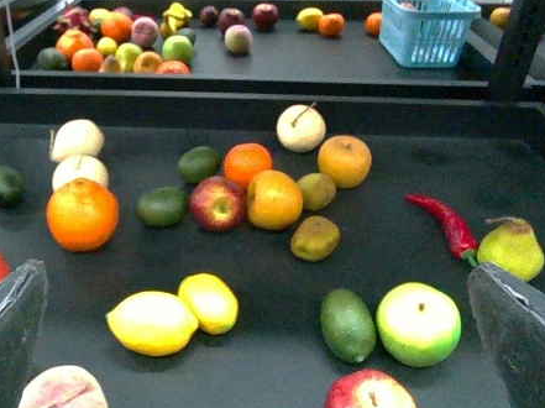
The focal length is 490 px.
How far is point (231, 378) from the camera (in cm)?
51.3
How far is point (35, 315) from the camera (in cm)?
9.4
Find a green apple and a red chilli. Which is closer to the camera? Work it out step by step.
Green apple: pixel (418, 323), depth ≈ 50.3 cm
Red chilli: pixel (456, 230), depth ≈ 69.0 cm
Comparison: 50.3 < 69.0
Closer: green apple
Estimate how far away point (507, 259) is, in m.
0.608
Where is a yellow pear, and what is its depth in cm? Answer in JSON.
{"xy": [511, 249], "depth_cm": 61.1}
